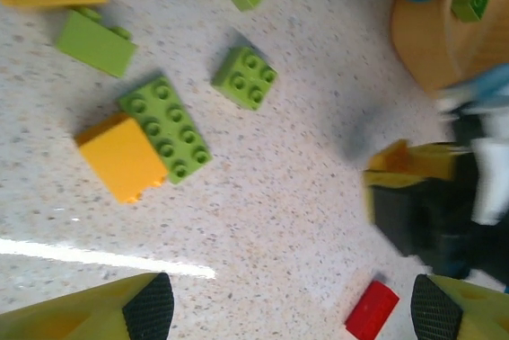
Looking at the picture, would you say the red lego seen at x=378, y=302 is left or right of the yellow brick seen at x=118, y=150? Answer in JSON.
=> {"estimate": "right"}
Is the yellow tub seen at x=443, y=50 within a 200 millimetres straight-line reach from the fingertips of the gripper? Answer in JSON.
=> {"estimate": false}
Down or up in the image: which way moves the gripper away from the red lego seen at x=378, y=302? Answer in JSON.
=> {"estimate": "up"}
